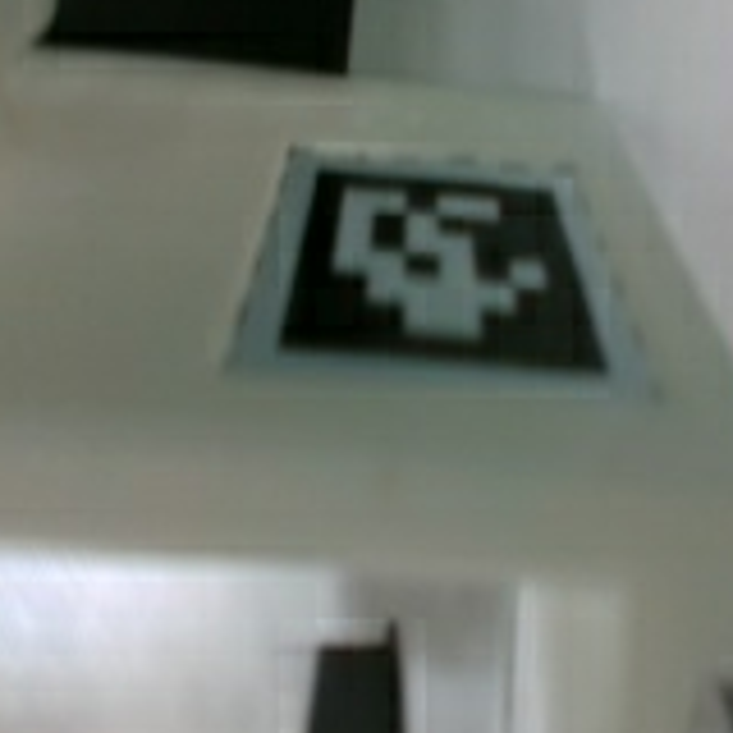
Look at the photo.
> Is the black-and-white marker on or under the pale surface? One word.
On
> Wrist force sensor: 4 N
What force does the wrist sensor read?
4 N
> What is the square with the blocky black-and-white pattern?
A fiducial marker
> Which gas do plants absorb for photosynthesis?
Carbon dioxide
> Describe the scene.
A blurry close view shows a pale, off-white surface with a square black-and-white patterned marker lying on it. A dark object is partly visible at the top left, and another dark, narrow object rises from the bottom edge. The area beyond the surface's near edge is bright and whitish.
> Say whether the point near (x=684, y=20) is located less than 110 mm from the camera that shot this. Return a boolean.
true
